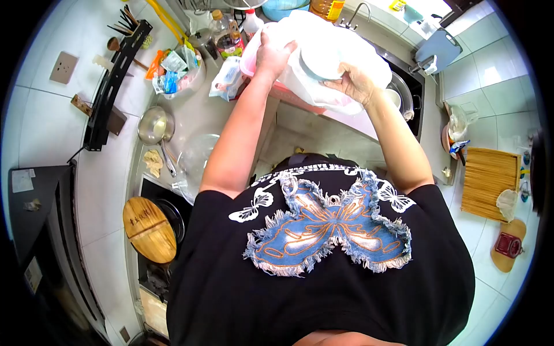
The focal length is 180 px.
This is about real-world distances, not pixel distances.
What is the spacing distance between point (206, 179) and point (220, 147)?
0.07 metres

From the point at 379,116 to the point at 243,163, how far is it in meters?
0.29

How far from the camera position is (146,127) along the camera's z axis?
2.076ft

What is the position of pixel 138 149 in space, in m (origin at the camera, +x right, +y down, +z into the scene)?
(-0.656, -0.106, 0.668)

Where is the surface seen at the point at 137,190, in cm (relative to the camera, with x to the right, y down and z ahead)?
(-70.7, 10.0, 71.3)

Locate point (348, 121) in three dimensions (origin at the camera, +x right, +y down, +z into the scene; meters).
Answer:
(0.309, -0.208, 0.667)

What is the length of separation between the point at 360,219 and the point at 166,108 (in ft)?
2.76

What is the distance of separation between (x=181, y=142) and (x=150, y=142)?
0.450ft

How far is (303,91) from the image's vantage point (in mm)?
350

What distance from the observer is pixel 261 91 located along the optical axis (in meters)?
0.30

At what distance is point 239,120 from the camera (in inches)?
11.78

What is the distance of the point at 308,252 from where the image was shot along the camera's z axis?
0.532 feet

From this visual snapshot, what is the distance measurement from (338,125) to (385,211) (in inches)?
55.01

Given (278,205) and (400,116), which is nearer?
(278,205)

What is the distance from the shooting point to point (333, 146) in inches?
55.65

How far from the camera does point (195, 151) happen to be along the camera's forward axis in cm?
62.7

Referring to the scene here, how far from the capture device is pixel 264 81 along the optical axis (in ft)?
0.96

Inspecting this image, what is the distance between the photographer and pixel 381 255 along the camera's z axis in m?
0.14

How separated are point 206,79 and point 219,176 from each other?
57.2 cm
